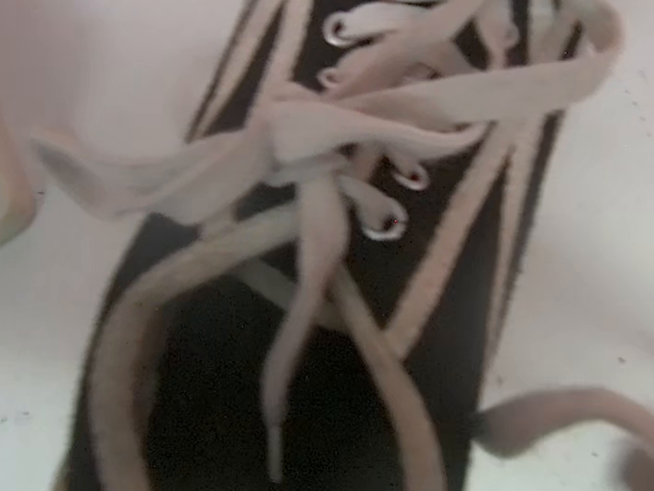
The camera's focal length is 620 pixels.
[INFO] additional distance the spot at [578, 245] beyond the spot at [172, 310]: 2.4 inches
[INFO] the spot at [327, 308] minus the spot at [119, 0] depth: -3.2 inches
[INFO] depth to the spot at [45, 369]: 7.3 inches
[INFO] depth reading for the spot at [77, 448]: 4.5 inches
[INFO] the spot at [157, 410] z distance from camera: 4.6 inches
